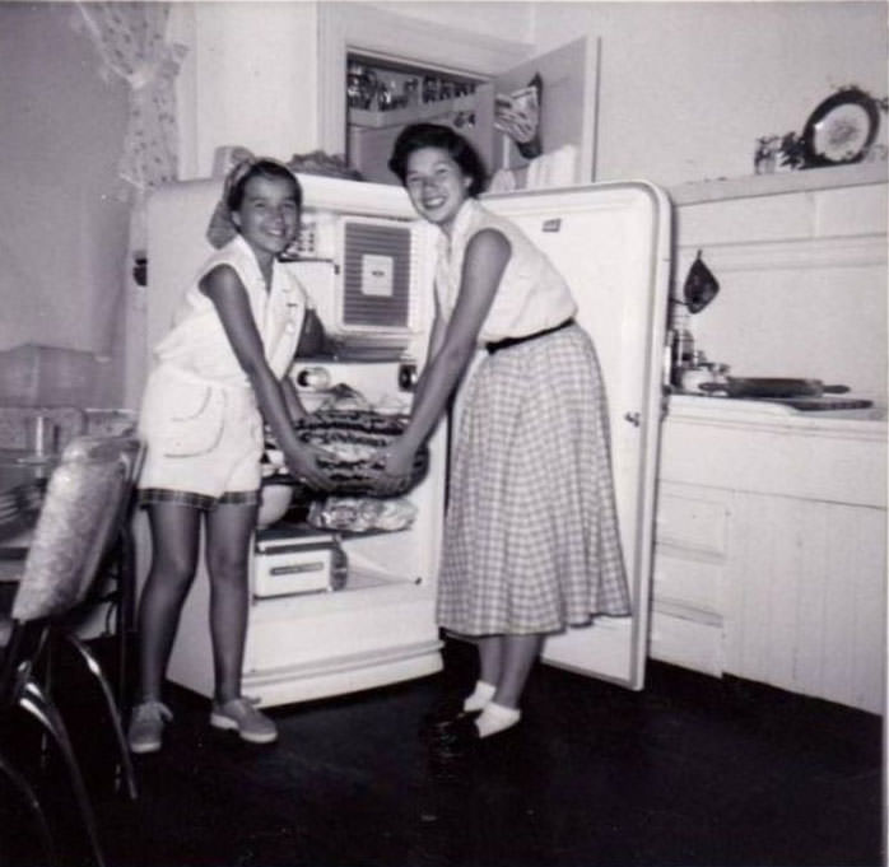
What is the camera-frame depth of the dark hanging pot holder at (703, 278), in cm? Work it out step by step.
Edges: (699, 250), (692, 314)
True span parallel to the image plane ≈ 22.0 cm
Span in the image = √((699 - 692)² + (314 - 250)²) = 64 px
Focal length ≈ 980 px
Depth = focal length × true span / span in the image = 980 × 22.0 / 64 = 336.9 cm
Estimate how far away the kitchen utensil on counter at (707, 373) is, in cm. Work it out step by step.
Edges: (679, 373), (729, 373)
True span parallel to the image plane ≈ 15.9 cm
Span in the image = 729 - 679 = 50 px
Depth = focal length × true span / span in the image = 980 × 15.9 / 50 = 311.6 cm
